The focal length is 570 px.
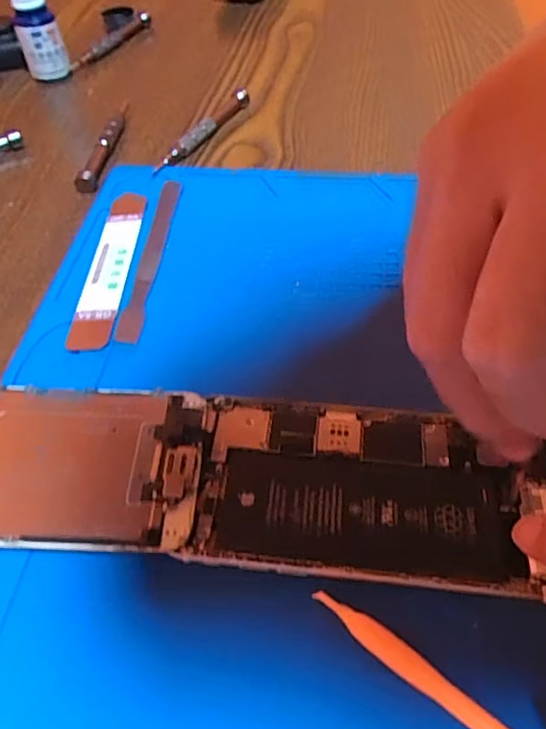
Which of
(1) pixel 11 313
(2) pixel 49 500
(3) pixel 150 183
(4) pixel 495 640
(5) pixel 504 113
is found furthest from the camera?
(3) pixel 150 183

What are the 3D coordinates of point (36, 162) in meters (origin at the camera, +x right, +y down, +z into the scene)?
(-0.151, -0.129, 0.364)

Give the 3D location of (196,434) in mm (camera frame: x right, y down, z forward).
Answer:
(-29, 26, 213)

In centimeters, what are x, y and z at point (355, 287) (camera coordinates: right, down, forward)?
(4.0, -3.8, 27.6)

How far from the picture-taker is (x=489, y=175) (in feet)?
0.41

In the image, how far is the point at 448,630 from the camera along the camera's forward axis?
17.8cm

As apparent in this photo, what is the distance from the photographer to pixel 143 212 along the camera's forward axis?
317 millimetres

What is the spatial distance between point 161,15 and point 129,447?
1.506 ft

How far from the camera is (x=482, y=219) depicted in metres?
0.13

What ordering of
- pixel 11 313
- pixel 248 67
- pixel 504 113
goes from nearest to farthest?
1. pixel 504 113
2. pixel 11 313
3. pixel 248 67

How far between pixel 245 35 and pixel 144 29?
0.299 ft

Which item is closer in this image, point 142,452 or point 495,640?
point 495,640

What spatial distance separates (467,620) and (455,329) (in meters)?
0.10

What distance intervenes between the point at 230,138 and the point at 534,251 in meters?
0.29

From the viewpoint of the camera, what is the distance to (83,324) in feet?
0.86

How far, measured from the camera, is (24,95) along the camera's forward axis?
16.83 inches

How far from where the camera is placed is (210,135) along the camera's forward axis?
0.37 meters

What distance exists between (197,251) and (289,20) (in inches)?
12.32

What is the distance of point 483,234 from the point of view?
0.424ft

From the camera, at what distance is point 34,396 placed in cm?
22.5

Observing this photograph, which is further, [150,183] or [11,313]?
[150,183]

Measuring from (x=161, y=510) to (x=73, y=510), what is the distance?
3.0 centimetres

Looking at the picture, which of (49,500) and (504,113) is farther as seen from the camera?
(49,500)
